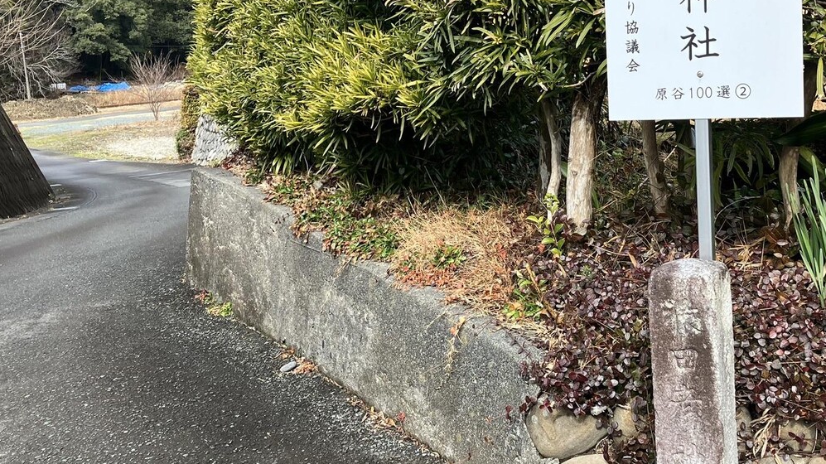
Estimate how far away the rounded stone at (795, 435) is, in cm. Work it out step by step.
Endpoints: (778, 433), (817, 433)
True size ≈ 14.2 cm
Size in the image = 817 - 778 = 39 px
Focal length ≈ 720 px
Depth = focal length × true size / size in the image = 720 × 14.2 / 39 = 262.2 cm
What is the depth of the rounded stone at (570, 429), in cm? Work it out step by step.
Endpoints: (526, 415), (607, 434)
True size ≈ 32.2 cm
Size in the image = √((607 - 526)² + (434 - 415)²) = 83 px
Depth = focal length × true size / size in the image = 720 × 32.2 / 83 = 279.3 cm
